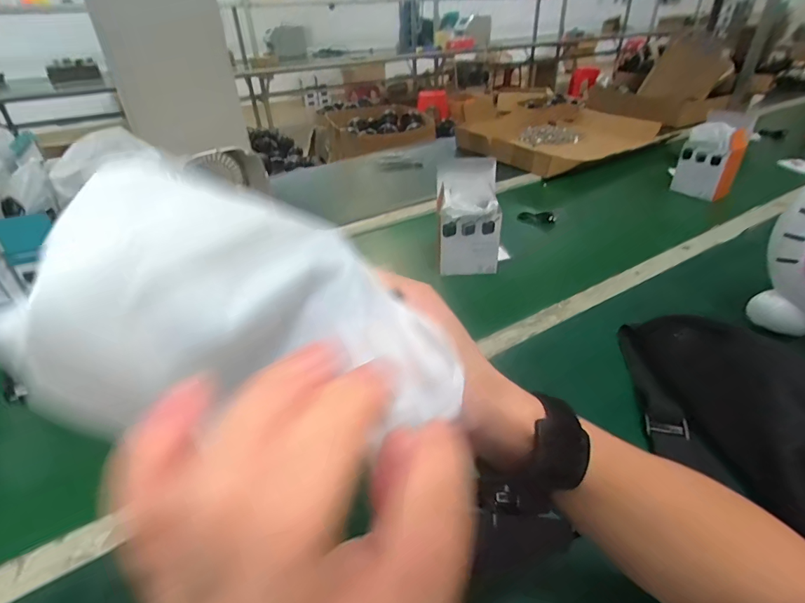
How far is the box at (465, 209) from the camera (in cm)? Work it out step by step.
Edges: (466, 157), (470, 275)
Physical size ≈ 19.9 cm
Apparent size = sqrt((470 - 466)^2 + (275 - 157)^2) = 118 px
Focal length ≈ 420 px
Depth = focal length * physical size / apparent size = 420 * 19.9 / 118 = 70.8 cm
